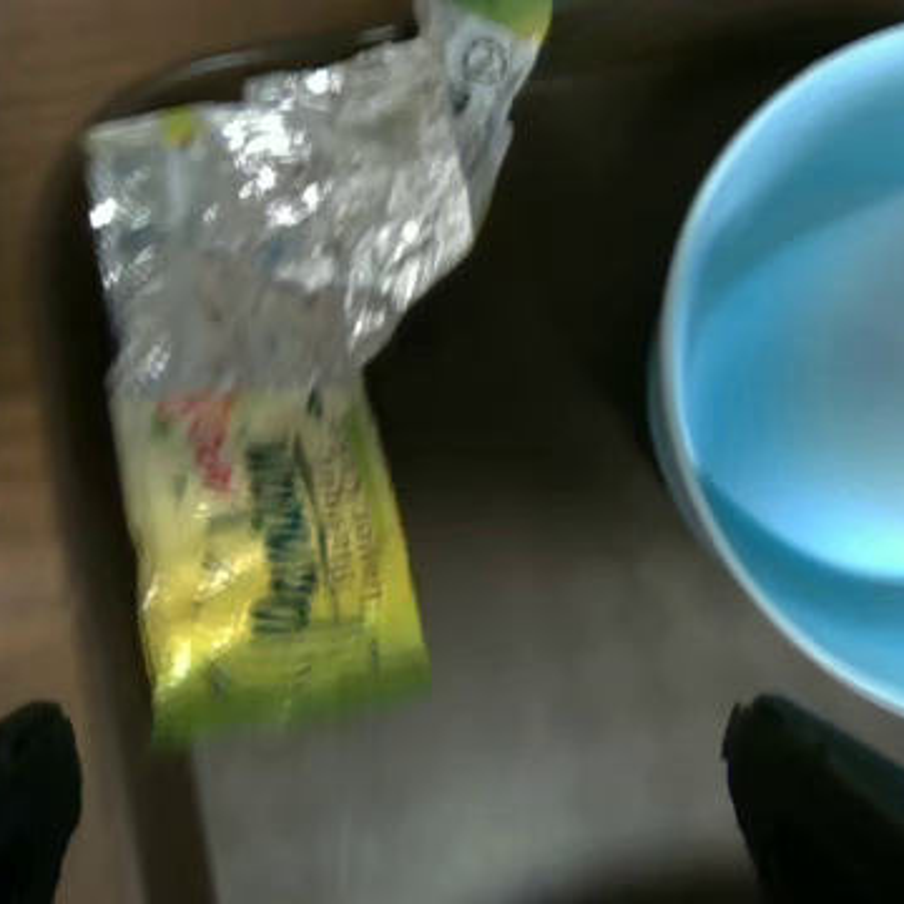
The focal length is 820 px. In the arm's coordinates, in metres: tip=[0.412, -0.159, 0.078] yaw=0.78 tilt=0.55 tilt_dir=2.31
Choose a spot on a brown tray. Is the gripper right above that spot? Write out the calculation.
Brown tray: pixel (528, 789)
Going straight down, the gripper lands at: (382, 656)
Gap right in the image ≈ 0.032 m
Gap up in the image ≈ -0.030 m
Image right, in the arm's axes = (cos(yaw), sin(yaw)) = (cos(0.78), sin(0.78)) = (0.711, 0.703)
Image up, in the arm's axes = (-sin(yaw), cos(yaw)) = (-0.703, 0.711)
Move = gap right * image right + gap up * image up = 0.032 * (0.711, 0.703) + (-0.030) * (-0.703, 0.711) = (0.044, 0.001) m
New position = tip + move = (0.412, -0.159) + (0.044, 0.001) = (0.456, -0.158) m
Length of the move = sqrt(0.044^2 + 0.001^2) = 0.044 m
Lined up (within 0.02 m)? 0.044 >= 0.02, so no
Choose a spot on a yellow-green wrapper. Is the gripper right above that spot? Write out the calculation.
Yellow-green wrapper: pixel (277, 586)
Going straight down, the gripper lands at: (382, 656)
Gap right in the image ≈ -0.022 m
Gap up in the image ≈ 0.013 m
Image right, in the arm's axes = (cos(yaw), sin(yaw)) = (cos(0.78), sin(0.78)) = (0.711, 0.703)
Image up, in the arm's axes = (-sin(yaw), cos(yaw)) = (-0.703, 0.711)
Move = gap right * image right + gap up * image up = -0.022 * (0.711, 0.703) + 0.013 * (-0.703, 0.711) = (-0.025, -0.006) m
New position = tip + move = (0.412, -0.159) + (-0.025, -0.006) = (0.387, -0.165) m
Length of the move = sqrt((-0.025)^2 + (-0.006)^2) = 0.026 m
Lined up (within 0.02 m)? 0.026 >= 0.02, so no
